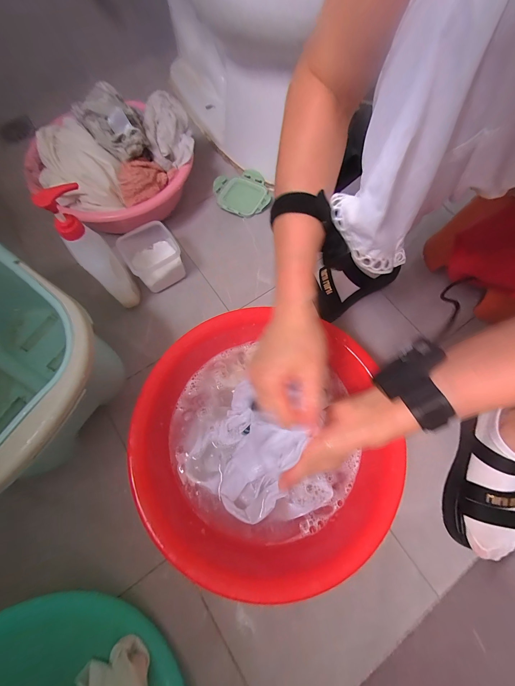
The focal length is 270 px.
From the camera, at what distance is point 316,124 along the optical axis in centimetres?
26.5

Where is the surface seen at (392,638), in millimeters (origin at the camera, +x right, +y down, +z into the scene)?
(199, 436, 403)

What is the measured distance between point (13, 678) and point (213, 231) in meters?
0.763

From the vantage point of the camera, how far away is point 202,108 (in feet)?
2.416

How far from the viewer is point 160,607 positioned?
41.2cm

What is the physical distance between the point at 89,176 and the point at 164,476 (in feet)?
1.749

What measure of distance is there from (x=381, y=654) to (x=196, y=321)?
610 millimetres

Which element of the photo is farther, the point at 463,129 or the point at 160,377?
the point at 160,377

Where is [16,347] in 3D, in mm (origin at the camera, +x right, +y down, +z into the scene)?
(-453, 9, 514)

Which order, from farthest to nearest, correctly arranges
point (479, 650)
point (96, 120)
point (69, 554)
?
point (96, 120), point (69, 554), point (479, 650)

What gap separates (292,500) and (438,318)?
461mm

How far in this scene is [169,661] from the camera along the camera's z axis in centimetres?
38.6

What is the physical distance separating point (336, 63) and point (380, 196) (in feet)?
0.440

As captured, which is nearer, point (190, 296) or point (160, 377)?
point (160, 377)

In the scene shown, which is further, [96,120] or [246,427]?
[96,120]

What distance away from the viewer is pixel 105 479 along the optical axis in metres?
0.474

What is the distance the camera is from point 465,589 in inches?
16.11

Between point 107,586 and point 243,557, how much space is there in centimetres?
22.8

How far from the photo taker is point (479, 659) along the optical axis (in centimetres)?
33.4

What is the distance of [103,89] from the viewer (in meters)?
0.486

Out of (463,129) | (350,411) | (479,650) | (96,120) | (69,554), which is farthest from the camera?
(96,120)

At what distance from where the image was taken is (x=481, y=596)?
1.273 feet

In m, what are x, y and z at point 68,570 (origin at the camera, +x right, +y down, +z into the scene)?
(-0.286, 0.344, 0.413)
